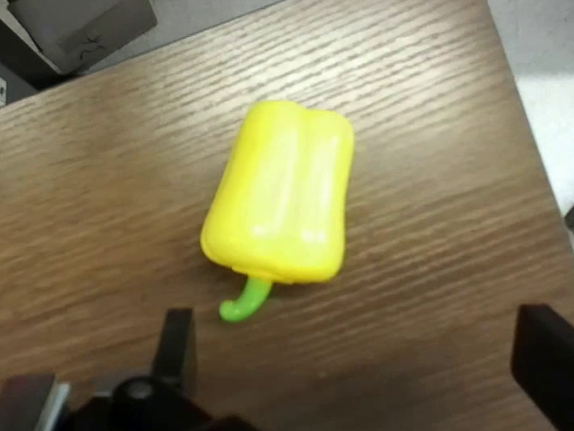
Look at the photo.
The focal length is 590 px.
Actual length of the pepper seen at (280, 194), please.
Best guess, 2.7 inches.
For the pepper seen at (280, 194), is its width over 1 inch? True or false?
True.
How much distance separates the camera from the pepper seen at (280, 194)?
I'd say 7.7 inches.
